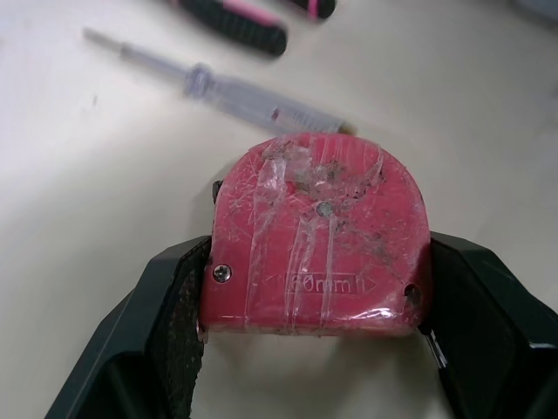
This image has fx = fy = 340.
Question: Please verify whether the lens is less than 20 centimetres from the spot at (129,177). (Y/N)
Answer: Y

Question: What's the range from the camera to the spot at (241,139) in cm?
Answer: Depth: 11.9 centimetres.

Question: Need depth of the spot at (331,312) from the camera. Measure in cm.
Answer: 7.6 centimetres.

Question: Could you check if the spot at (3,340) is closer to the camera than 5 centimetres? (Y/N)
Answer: N

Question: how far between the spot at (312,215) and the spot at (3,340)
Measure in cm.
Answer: About 8.3 centimetres, straight-line.

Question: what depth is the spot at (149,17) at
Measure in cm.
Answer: Approximately 15.1 centimetres.

